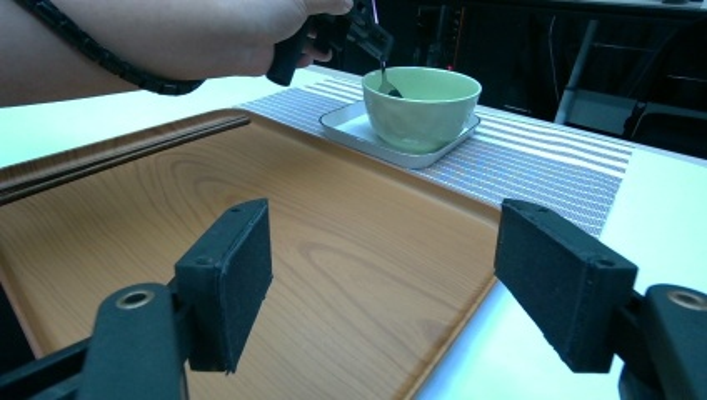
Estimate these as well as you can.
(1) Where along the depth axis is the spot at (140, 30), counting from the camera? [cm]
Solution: about 23.0 centimetres
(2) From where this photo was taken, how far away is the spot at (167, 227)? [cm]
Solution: about 26.2 centimetres
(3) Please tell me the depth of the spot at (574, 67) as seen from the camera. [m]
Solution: about 1.454 metres
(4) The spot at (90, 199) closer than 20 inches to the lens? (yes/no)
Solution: yes
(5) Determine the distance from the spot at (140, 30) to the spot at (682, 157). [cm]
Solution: about 51.1 centimetres
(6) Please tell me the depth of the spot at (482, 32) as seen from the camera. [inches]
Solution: about 63.5 inches
